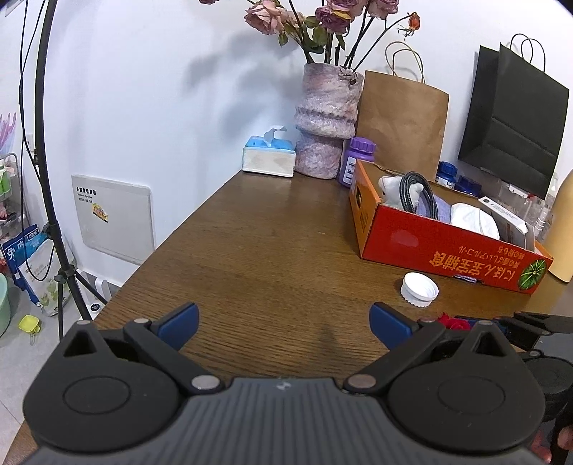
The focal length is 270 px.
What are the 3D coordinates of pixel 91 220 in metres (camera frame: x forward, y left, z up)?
(0.851, 0.762, 0.068)

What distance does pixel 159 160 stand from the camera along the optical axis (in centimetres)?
69.9

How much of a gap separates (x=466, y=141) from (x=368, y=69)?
0.960 feet

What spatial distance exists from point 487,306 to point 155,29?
934 millimetres

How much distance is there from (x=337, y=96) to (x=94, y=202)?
89.6 centimetres

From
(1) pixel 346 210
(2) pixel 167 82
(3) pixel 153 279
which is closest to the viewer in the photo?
(3) pixel 153 279

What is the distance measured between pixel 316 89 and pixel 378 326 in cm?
46.1

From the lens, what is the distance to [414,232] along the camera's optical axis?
0.266 metres

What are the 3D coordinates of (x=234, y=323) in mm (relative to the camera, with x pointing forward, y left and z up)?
(194, 38, -65)

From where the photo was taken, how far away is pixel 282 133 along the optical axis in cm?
59.5

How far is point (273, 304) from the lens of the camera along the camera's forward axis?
8.61 inches

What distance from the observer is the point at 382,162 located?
53.8cm

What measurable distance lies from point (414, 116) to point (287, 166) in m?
0.296

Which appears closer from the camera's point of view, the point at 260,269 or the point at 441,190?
the point at 260,269

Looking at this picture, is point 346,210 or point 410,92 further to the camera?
point 410,92

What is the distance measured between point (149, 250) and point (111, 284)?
1.152 feet

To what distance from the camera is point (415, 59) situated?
1.530 feet

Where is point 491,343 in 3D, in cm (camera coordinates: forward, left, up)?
(6.9, -7.5, -3.8)

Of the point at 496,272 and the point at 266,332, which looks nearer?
the point at 266,332

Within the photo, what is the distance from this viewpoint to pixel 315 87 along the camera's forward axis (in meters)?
0.447

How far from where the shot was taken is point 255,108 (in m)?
0.597

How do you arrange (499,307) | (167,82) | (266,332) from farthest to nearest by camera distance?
(167,82) > (499,307) > (266,332)

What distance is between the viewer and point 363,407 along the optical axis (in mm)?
49
